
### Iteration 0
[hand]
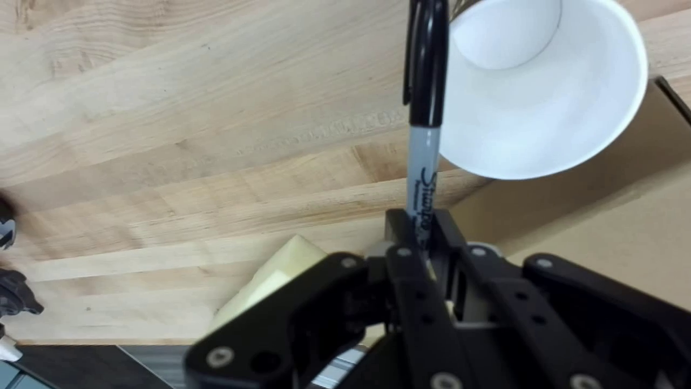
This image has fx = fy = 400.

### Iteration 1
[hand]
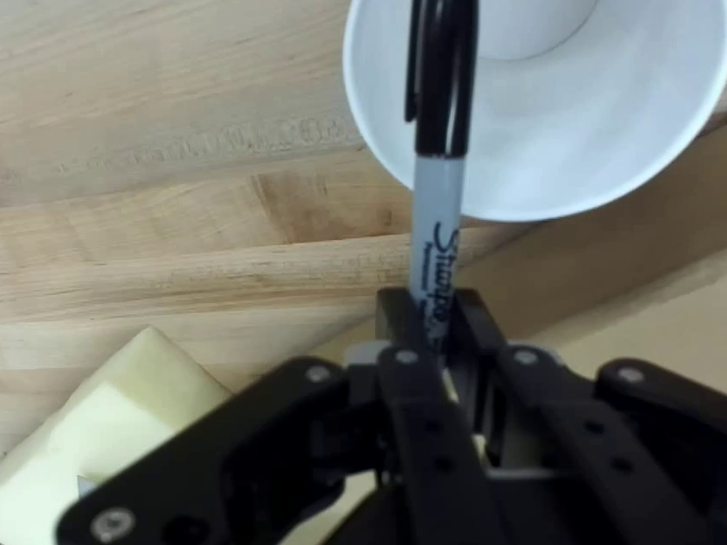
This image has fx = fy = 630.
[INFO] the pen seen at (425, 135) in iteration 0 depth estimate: 15 cm
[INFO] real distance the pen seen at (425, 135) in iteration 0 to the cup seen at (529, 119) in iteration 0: 11 cm
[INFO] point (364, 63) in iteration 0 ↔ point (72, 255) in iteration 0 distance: 53 cm
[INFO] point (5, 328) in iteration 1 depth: 42 cm
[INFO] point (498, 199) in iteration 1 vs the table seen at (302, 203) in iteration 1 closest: Point (498, 199) in iteration 1
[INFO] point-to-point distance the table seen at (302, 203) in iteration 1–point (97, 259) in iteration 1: 14 cm
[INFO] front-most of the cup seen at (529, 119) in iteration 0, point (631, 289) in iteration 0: Point (631, 289) in iteration 0
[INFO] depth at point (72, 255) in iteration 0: 57 cm
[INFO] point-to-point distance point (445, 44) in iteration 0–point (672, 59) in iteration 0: 20 cm
